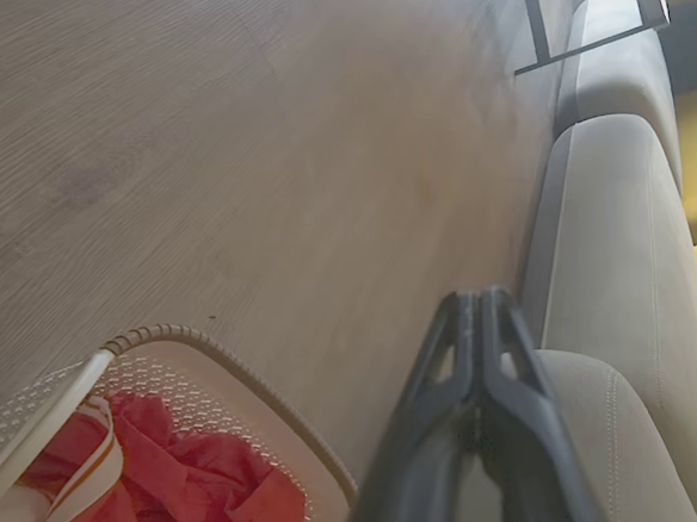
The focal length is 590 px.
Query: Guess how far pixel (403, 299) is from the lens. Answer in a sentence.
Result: Pixel (403, 299) sits about 958 mm away.
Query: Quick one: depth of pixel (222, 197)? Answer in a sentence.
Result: The depth is 722 mm.
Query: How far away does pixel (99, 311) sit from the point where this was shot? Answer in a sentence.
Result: Its depth is about 581 mm.
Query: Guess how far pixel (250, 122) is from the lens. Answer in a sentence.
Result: Its depth is about 782 mm.
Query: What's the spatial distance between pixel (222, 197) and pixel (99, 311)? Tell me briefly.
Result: Roughly 198 mm.
